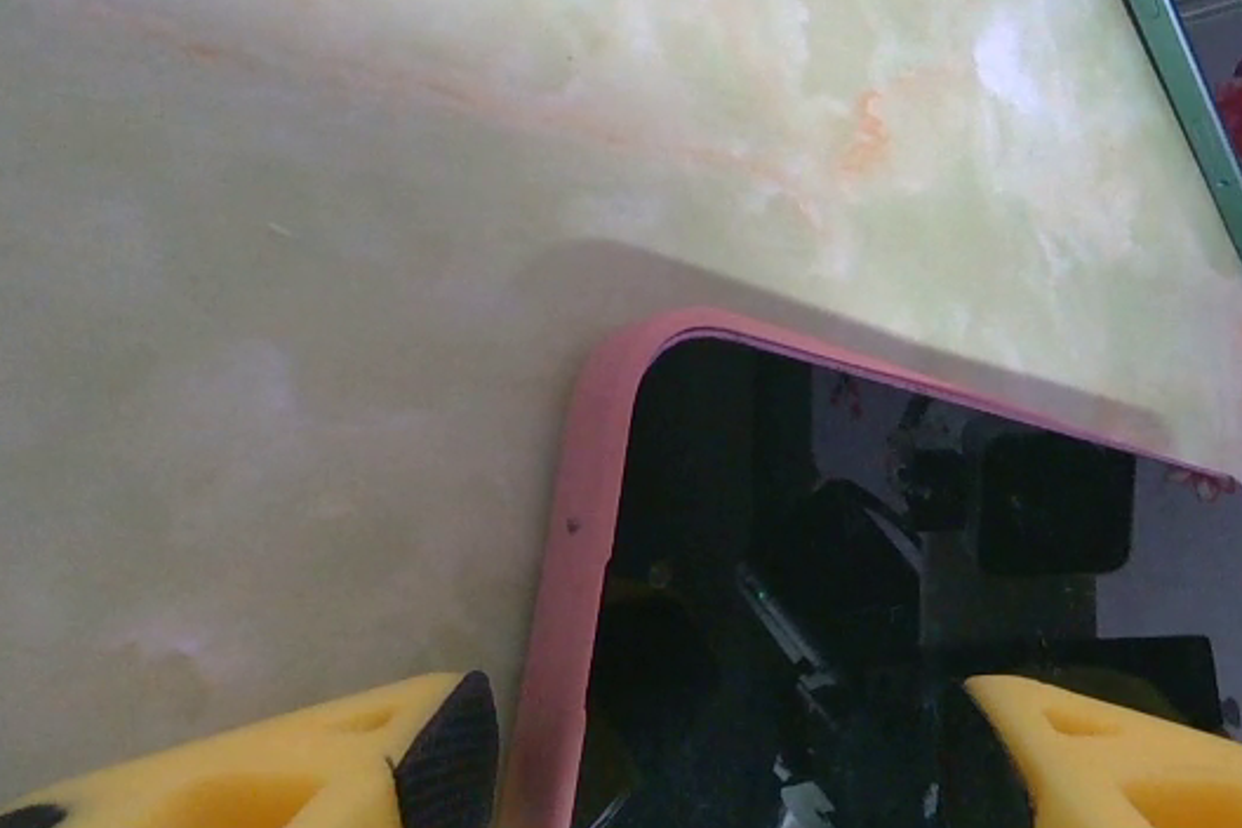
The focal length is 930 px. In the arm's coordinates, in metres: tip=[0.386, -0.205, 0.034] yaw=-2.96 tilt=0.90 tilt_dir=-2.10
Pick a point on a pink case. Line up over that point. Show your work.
Pink case: at (575, 586)
Where the gripper would land: (668, 650)
Error right in the picture ≈ -0.012 m
Error up in the picture ≈ 0.008 m
Picture right, in the arm's axes = (cos(yaw), sin(yaw)) = (cos(-2.96), sin(-2.96)) = (-0.984, -0.181)
Picture up, in the arm's axes = (-sin(yaw), cos(yaw)) = (0.181, -0.984)
Move = error right · picture right + error up · picture up = -0.012 · (-0.984, -0.181) + 0.008 · (0.181, -0.984) = (0.013, -0.006) m
Goal = tip + move = (0.386, -0.205) + (0.013, -0.006) = (0.399, -0.211) m
Length of the move = √(0.013² + (-0.006)²) = 0.014 m
Lined up before the move (within 0.02 m)? 0.014 < 0.02, so yes
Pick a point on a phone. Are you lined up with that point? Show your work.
Phone: at (897, 610)
Where the gripper would land: (668, 650)
Error right in the picture ≈ 0.037 m
Error up in the picture ≈ 0.002 m
Picture right, in the arm's axes = (cos(yaw), sin(yaw)) = (cos(-2.96), sin(-2.96)) = (-0.984, -0.181)
Picture up, in the arm's axes = (-sin(yaw), cos(yaw)) = (0.181, -0.984)
Move = error right · picture right + error up · picture up = 0.037 · (-0.984, -0.181) + 0.002 · (0.181, -0.984) = (-0.036, -0.009) m
Goal = tip + move = (0.386, -0.205) + (-0.036, -0.009) = (0.350, -0.214) m
Length of the move = √((-0.036)² + (-0.009)²) = 0.037 m
Lined up (within 0.02 m)? 0.037 ≥ 0.02, so no
